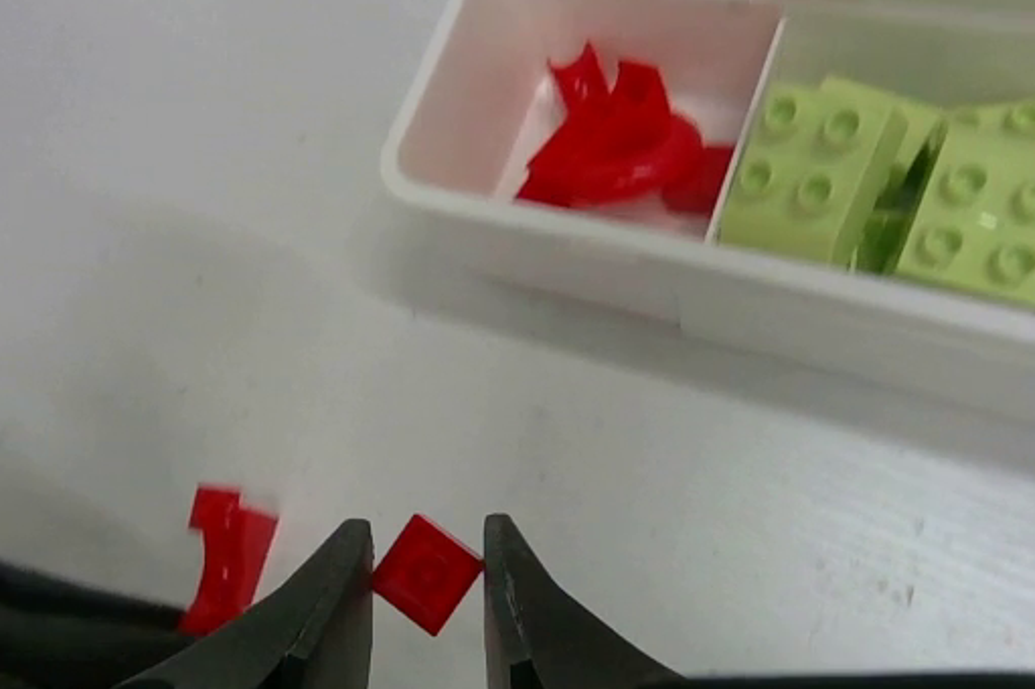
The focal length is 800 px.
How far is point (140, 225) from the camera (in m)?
0.321
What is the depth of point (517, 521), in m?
0.249
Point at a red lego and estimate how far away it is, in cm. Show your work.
Position in the image: (428, 572)
Opposite edges: (400, 610), (451, 537)
Span in pixels = √((451 - 400)² + (610 - 537)²) = 89 px
Physical span ≈ 1.6 cm
Depth = focal length × physical span / span in pixels = 800 × 1.6 / 89 = 14.4 cm
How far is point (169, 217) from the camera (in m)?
0.318
